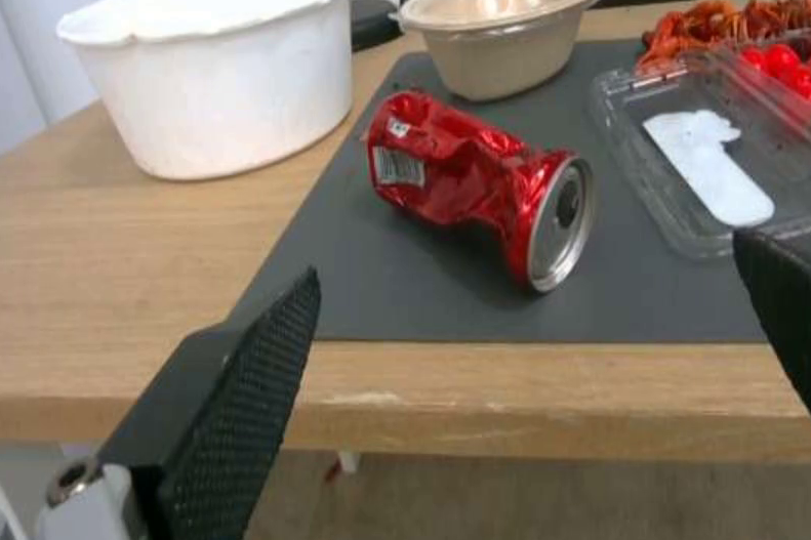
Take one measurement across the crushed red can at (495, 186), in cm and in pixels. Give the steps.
Actual size ≈ 13.2 cm
Edge pixels: (376, 113), (586, 243)
Size in pixels = √((586 - 376)² + (243 - 113)²) = 247 px
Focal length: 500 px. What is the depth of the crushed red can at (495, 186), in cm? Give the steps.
Distance from the camera = focal length · actual size / size in pixels = 500 · 13.2 / 247 = 26.7 cm
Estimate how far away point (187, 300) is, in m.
0.27
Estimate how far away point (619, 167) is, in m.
0.33
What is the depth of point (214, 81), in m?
0.34
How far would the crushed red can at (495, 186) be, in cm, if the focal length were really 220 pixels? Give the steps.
Distance from the camera = focal length · actual size / size in pixels = 220 · 13.2 / 247 = 11.8 cm
